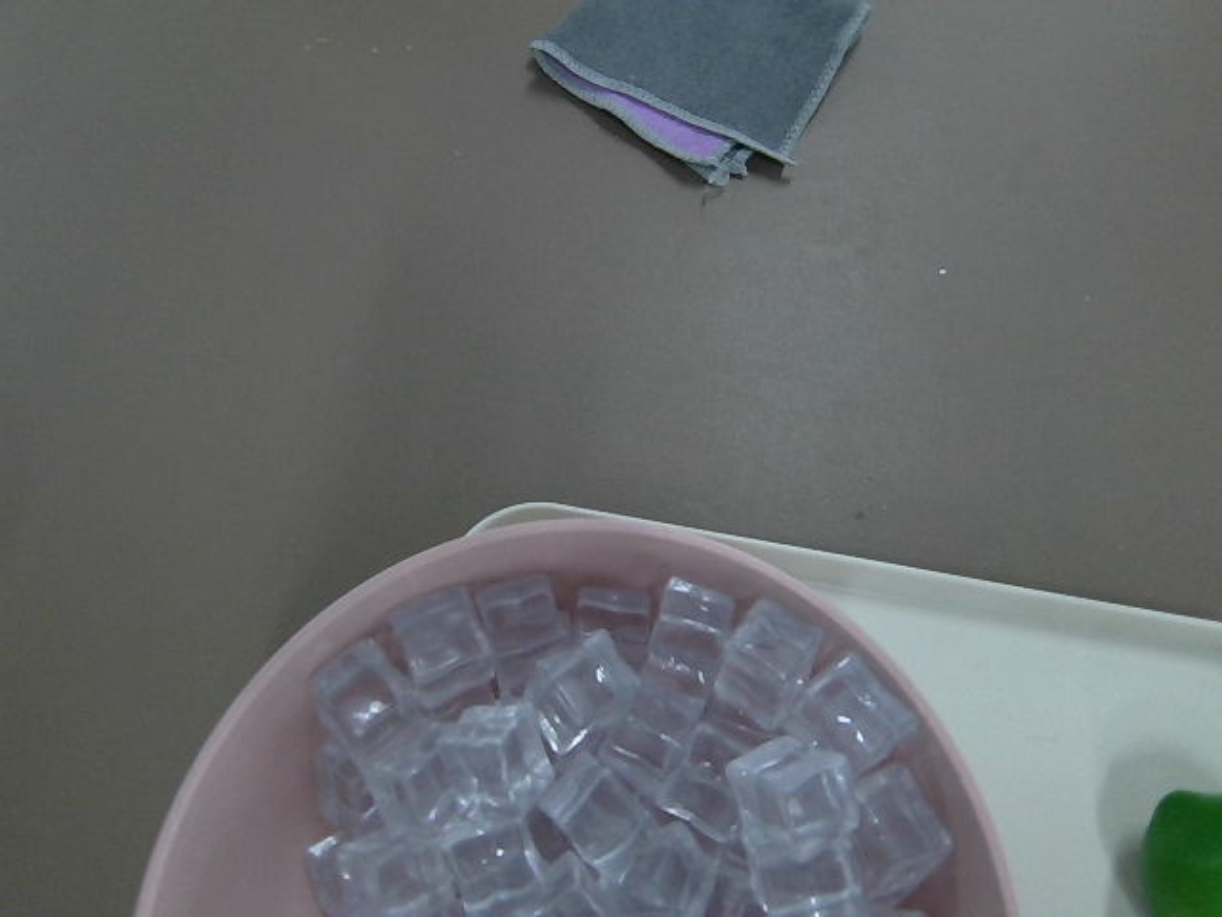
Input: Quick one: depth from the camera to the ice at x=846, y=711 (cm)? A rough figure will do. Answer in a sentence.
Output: Measured from the camera, the ice at x=846, y=711 is 22 centimetres away.
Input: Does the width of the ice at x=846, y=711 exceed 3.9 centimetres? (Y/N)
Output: N.
